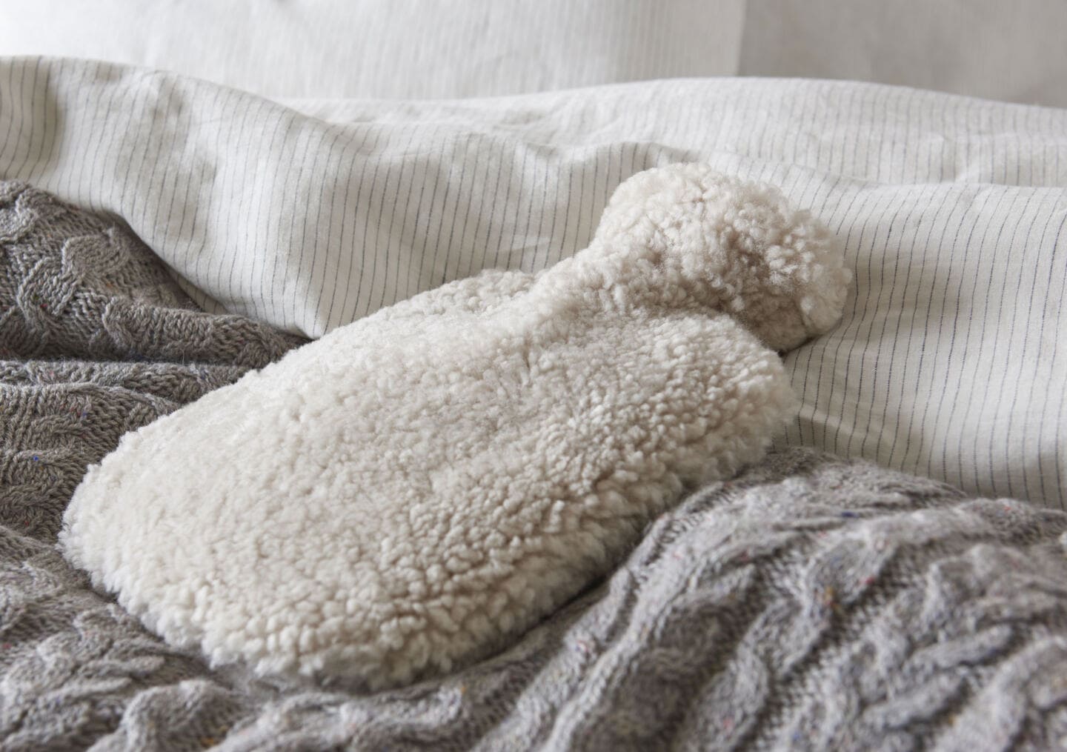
(1) Tell me the distance from the camera to the fluffy white cover seen at (467,441). [centimetres] Tell me briefly.
Solution: Roughly 53.3 cm from the viewpoint.
(2) How much extra depth does the point at (10,238) have over the point at (375,610)? [centimetres] Tell me briefly.
Solution: Close to 20.8 cm.
(3) What's the distance to the point at (681,400) from the camera position? [centimetres] Tell me briefly.
Solution: The depth is 53.8 cm.
(4) Taking depth into account, what's the distance between the point at (681,400) and the fluffy white cover seen at (467,441)? [centimetres] Tell me briefly.
Solution: Roughly 8.3 cm.
(5) Please tell me the depth of the point at (593,430) as seen from the camera. [centimetres] Tell me briefly.
Solution: The camera is 52.9 cm from the point at (593,430).
(6) dist the point at (10,238) to the point at (375,610)? [centimetres] Tell me briefly.
Solution: 32.7 cm or so.
